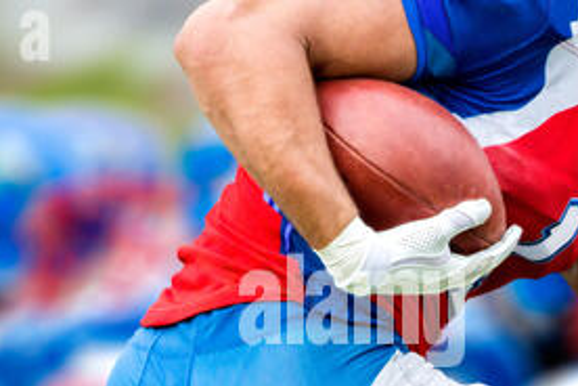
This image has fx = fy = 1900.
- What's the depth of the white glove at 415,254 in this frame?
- I'd estimate 69.5 inches.
